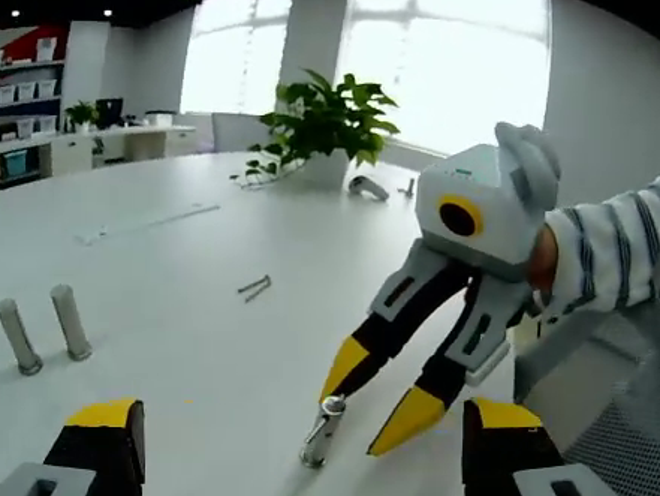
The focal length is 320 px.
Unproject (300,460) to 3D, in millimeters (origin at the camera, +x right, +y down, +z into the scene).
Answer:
(-17, 140, 175)

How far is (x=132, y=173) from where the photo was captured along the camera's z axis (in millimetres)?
804

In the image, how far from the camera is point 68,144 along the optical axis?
6.147 feet

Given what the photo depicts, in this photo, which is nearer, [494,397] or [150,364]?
[150,364]

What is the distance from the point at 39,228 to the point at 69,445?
548 mm

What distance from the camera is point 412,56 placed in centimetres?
223.8

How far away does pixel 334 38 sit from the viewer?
243.1 cm

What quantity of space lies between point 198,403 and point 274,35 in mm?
3586

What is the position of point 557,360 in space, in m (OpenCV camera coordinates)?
(0.260, 0.119, 0.274)

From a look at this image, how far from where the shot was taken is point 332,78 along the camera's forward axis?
100.49 inches

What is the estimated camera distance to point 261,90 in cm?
308.8

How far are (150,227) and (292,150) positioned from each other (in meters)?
0.491

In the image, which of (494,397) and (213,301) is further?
(213,301)

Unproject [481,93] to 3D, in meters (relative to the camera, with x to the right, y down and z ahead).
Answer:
(1.196, -1.201, 2.067)

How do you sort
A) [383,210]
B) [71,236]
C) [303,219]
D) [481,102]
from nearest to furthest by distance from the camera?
1. [71,236]
2. [303,219]
3. [383,210]
4. [481,102]

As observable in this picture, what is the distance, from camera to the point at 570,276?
188mm

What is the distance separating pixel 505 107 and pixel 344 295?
7.858ft

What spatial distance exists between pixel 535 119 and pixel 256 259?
2.456 m

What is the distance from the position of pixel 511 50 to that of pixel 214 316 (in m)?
2.712

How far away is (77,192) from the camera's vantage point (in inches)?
22.86

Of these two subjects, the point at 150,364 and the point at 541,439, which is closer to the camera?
the point at 541,439

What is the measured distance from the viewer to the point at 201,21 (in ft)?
10.696

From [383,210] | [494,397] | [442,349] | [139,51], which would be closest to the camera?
[442,349]
